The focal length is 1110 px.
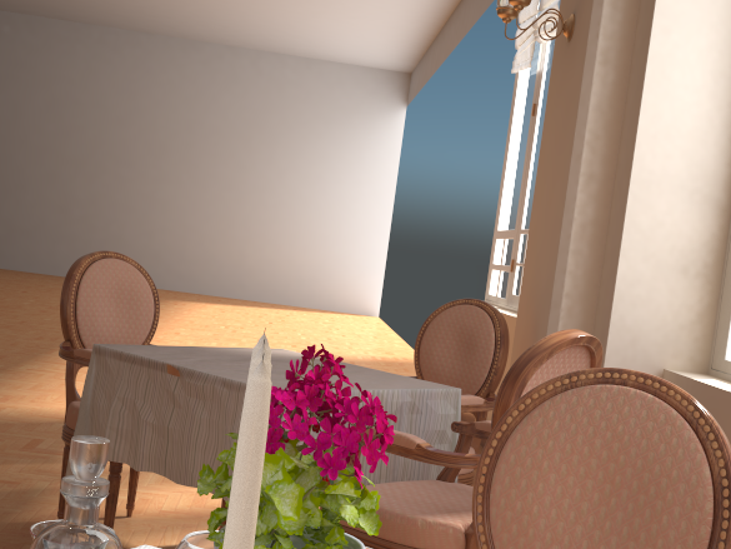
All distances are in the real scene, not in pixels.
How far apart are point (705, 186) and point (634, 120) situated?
1.03 ft

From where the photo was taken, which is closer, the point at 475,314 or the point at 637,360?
the point at 637,360

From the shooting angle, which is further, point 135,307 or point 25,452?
point 25,452

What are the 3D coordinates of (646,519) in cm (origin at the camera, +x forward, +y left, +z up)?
(150, -39, -34)

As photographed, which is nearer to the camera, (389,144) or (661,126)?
(661,126)

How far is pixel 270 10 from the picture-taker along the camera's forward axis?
14689 millimetres

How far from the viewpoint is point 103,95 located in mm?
17792

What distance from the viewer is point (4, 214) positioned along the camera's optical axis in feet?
58.2

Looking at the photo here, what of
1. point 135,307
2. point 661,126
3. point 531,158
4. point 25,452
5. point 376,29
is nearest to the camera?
point 661,126

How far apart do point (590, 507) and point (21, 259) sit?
1723cm

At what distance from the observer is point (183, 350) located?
3.38 meters

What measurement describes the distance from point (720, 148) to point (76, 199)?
15372mm

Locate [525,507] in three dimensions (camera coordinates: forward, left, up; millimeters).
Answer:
(1580, -230, -335)

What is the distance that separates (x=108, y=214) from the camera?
702 inches

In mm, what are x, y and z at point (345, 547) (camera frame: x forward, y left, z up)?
(758, 14, -187)

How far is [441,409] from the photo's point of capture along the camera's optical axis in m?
3.25

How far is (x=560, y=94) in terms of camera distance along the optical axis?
4045 millimetres

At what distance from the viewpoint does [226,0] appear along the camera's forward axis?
47.4 feet

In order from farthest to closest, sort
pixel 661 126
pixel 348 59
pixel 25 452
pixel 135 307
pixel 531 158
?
pixel 348 59 → pixel 531 158 → pixel 25 452 → pixel 135 307 → pixel 661 126

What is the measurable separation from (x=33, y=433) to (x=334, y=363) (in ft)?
15.6

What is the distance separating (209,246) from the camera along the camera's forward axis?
1796cm

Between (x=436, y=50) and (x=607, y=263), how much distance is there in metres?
11.2

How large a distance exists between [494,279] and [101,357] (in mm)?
4782
